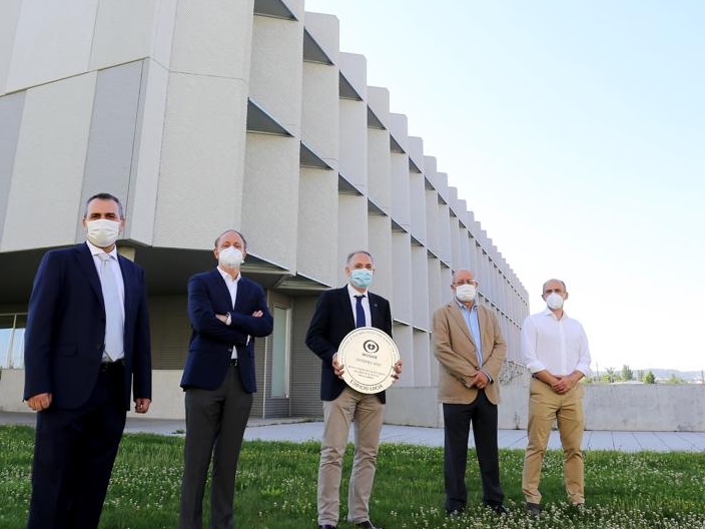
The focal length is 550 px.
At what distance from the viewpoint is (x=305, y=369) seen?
19.6 meters

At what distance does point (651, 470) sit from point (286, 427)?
9450mm

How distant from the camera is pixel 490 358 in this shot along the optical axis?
5.34 m

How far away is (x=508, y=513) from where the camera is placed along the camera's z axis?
15.3ft

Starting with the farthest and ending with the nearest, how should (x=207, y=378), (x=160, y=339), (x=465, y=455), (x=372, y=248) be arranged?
(x=372, y=248) → (x=160, y=339) → (x=465, y=455) → (x=207, y=378)

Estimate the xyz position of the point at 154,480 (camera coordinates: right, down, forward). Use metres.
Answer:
(-2.09, 2.29, 5.59)

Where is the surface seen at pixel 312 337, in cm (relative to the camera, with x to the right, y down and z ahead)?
(-34, 62, 458)

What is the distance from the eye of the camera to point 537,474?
4.92m

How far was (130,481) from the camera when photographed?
545cm

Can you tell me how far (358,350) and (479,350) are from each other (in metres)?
1.57

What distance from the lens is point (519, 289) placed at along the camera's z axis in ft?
211

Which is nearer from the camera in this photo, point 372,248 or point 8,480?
point 8,480

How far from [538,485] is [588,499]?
0.48 metres

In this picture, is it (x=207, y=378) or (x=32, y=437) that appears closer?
(x=207, y=378)

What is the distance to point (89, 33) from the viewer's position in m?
14.6

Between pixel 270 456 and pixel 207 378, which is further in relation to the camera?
pixel 270 456

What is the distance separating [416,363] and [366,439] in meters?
21.9

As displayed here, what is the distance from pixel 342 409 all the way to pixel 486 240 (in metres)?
43.7

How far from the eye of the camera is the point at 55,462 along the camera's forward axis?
2.67 meters

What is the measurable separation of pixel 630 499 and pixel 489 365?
6.05 ft

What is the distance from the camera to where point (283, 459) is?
726cm

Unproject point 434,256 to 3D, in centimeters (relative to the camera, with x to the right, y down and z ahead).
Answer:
(446, -33, 3038)

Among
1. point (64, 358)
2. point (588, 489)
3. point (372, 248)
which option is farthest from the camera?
point (372, 248)
